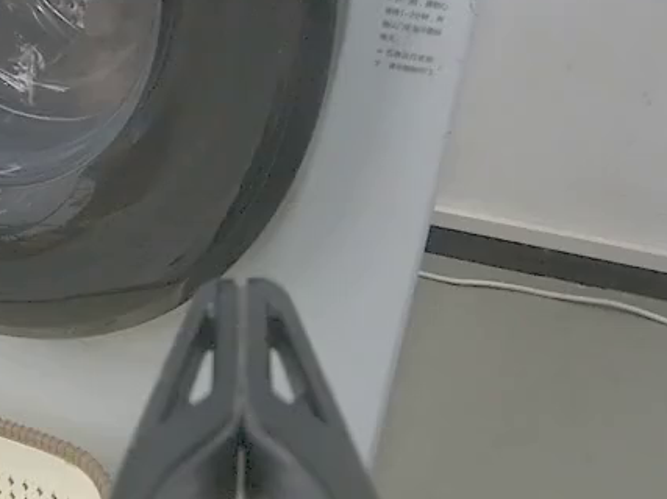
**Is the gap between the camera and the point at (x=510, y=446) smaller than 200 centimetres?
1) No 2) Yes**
2

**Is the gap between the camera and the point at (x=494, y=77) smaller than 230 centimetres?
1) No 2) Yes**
2

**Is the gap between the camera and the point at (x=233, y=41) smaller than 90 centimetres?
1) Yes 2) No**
1

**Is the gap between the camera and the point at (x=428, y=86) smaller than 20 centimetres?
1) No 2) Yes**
1

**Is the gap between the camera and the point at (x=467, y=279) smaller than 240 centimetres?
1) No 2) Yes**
2

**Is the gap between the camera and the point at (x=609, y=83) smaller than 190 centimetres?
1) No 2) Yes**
2

